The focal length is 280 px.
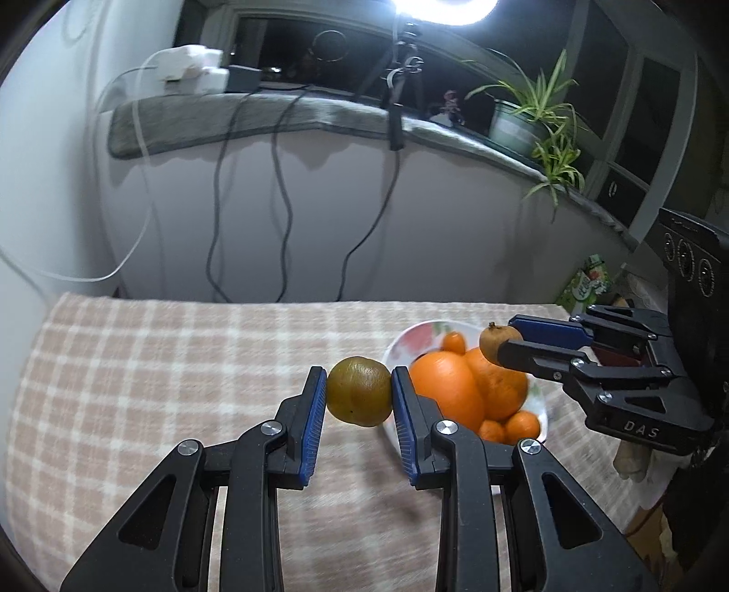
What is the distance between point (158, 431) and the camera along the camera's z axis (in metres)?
0.16

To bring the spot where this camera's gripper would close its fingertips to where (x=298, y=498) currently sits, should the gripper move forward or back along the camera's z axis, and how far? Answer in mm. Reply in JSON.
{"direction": "forward", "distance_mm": 29}

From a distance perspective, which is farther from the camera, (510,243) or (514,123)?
(510,243)

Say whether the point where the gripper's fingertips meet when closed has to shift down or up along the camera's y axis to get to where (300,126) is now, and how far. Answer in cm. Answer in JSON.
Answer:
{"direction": "up", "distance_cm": 26.0}

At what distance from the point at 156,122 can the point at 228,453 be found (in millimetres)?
400

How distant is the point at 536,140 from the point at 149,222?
0.73 metres

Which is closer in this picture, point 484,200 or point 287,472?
point 287,472

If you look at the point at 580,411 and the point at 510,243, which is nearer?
the point at 580,411

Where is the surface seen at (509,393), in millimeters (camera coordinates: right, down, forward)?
(124, 75, 199)

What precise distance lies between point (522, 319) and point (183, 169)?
1.415ft

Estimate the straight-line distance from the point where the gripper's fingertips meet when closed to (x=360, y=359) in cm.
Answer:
1.2

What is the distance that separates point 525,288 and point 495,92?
1.729 ft

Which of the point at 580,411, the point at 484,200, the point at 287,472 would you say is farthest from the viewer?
the point at 484,200

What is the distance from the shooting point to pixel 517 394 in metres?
0.20

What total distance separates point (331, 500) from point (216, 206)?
1.310ft

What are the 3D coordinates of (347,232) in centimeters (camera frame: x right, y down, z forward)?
(-1.9, -11.6, 45.8)

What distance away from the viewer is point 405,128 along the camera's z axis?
1.079 ft

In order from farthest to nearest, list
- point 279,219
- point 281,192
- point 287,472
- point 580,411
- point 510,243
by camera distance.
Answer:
point 510,243 → point 279,219 → point 281,192 → point 580,411 → point 287,472

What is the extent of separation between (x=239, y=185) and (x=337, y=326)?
25.4 centimetres

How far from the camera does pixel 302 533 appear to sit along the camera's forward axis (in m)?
0.14

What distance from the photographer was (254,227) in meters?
0.41

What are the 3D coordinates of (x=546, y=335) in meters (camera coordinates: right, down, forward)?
(0.122, 0.021, 0.152)

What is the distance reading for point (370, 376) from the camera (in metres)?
0.11

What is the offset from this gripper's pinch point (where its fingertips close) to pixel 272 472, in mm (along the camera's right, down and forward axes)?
(-24, 12, -66)

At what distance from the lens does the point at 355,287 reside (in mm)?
549

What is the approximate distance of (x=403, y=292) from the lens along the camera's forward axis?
588mm

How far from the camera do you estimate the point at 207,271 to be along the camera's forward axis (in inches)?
17.21
